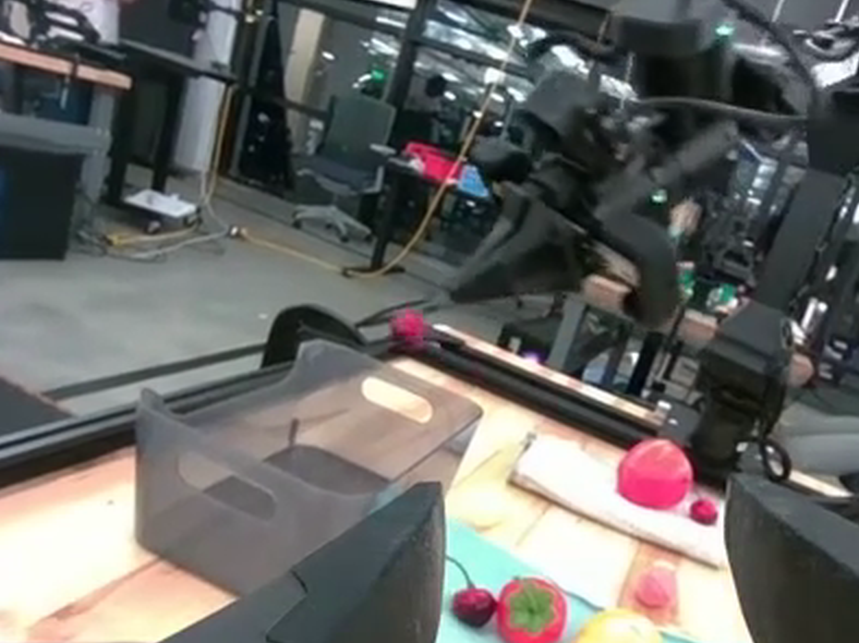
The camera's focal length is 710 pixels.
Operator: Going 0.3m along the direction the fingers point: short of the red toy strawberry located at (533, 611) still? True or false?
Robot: false
